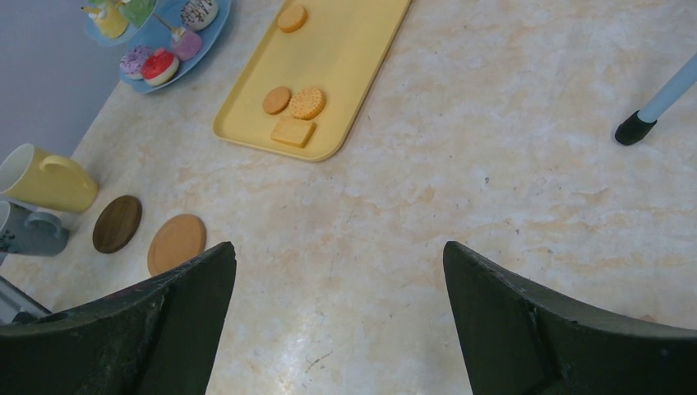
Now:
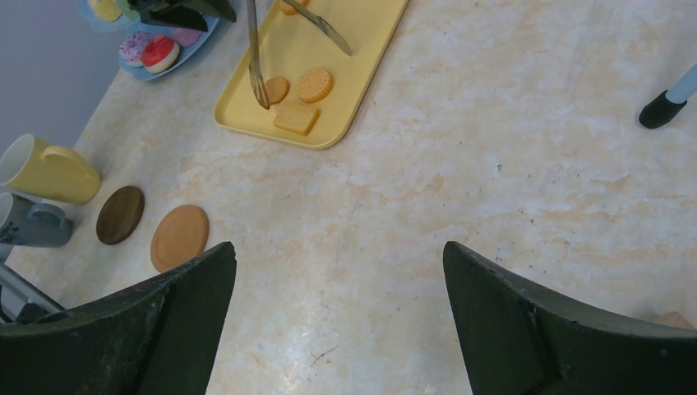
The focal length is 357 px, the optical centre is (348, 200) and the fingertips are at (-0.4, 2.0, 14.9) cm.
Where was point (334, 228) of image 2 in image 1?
[329, 238]
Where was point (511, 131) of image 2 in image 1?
[498, 146]
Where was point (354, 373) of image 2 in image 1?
[348, 378]
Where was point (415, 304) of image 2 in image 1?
[407, 311]
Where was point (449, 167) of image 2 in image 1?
[439, 180]
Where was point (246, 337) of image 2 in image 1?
[242, 344]
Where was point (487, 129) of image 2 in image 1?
[476, 144]
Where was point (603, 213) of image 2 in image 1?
[583, 224]
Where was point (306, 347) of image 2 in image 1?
[301, 353]
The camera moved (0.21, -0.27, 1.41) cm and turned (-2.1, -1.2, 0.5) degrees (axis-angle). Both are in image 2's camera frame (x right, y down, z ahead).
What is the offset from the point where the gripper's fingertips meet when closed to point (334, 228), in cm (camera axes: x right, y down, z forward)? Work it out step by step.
Same point in image 1: (329, 238)
Lens distortion: small
Corrected for the turn = (329, 238) rotated by (2.1, 1.2, -0.5) degrees = (337, 225)
Parallax in x = 337 - 334 = 3 px, too small to triangulate
Depth ≈ 36.2 cm
Right of the camera = (x - centre x) × depth / focal length = (334 - 348) × 36.2 / 357 = -1.4 cm
Down from the camera = (y - centre y) × depth / focal length = (228 - 200) × 36.2 / 357 = 2.8 cm
Offset = (right, down, depth) - fingertips = (-1.4, 2.8, 36.2) - (-0.4, 2.0, 14.9) = (-1.0, 0.8, 21.3) cm
If I closed now, would that point be between the fingertips? no
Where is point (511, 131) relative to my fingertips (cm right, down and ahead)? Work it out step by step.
Same point in image 1: (498, 146)
Lens distortion: small
Corrected for the turn = (498, 146) rotated by (2.1, 1.2, -0.5) degrees = (507, 131)
Parallax in x = 507 - 511 = -4 px, too small to triangulate
Depth ≈ 32.4 cm
Right of the camera = (x - centre x) × depth / focal length = (511 - 348) × 32.4 / 357 = 14.8 cm
Down from the camera = (y - centre y) × depth / focal length = (131 - 200) × 32.4 / 357 = -6.3 cm
Offset = (right, down, depth) - fingertips = (14.8, -6.3, 32.4) - (-0.4, 2.0, 14.9) = (15.2, -8.3, 17.5) cm
If I closed now, would that point be between the fingertips? no
